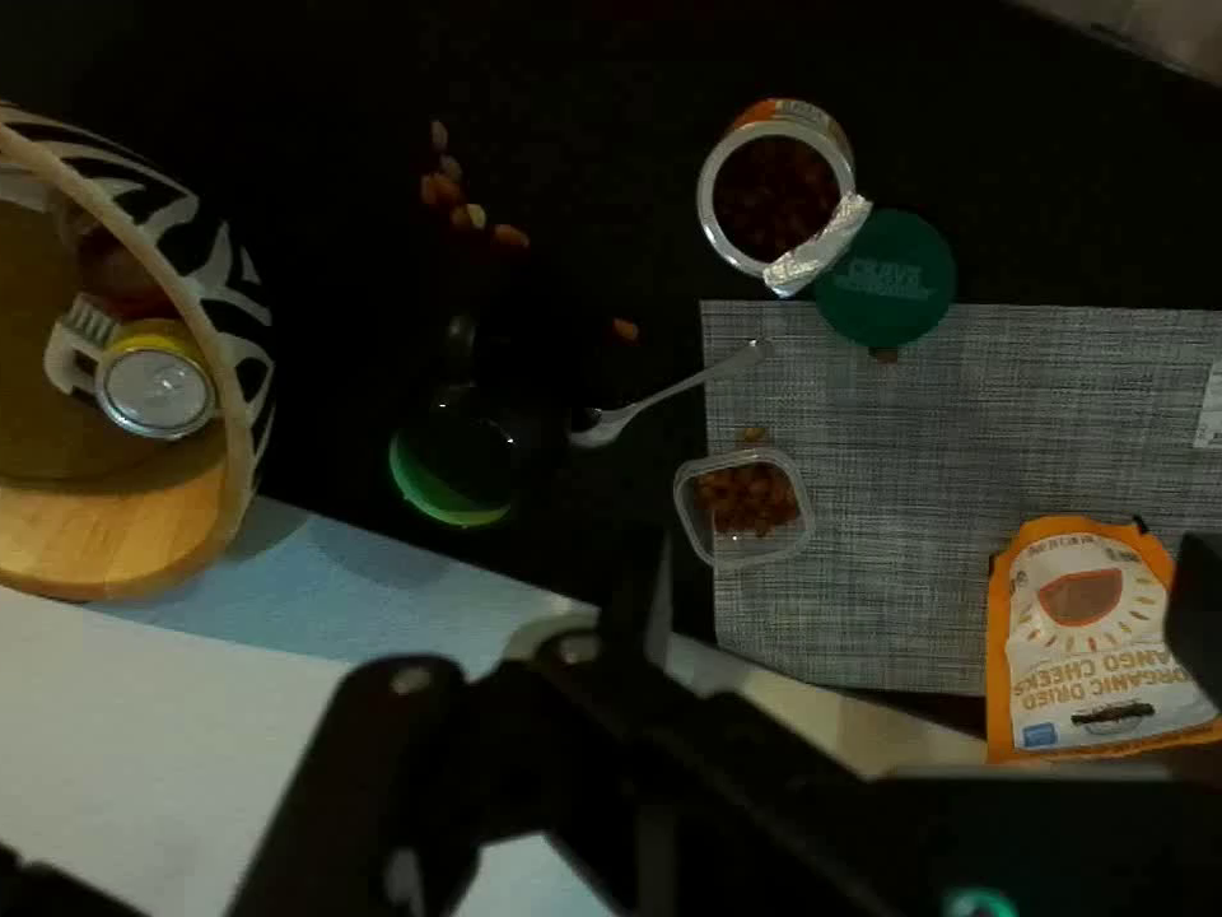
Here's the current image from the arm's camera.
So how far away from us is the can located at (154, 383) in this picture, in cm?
approx. 49.0 centimeters
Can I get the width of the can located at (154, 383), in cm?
approx. 5.8 centimeters
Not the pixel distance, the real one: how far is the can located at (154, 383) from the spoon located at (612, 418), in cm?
approx. 27.0 centimeters
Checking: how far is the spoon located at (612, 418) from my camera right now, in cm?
approx. 64.8 centimeters
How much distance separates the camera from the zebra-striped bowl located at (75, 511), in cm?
approx. 60.8 centimeters
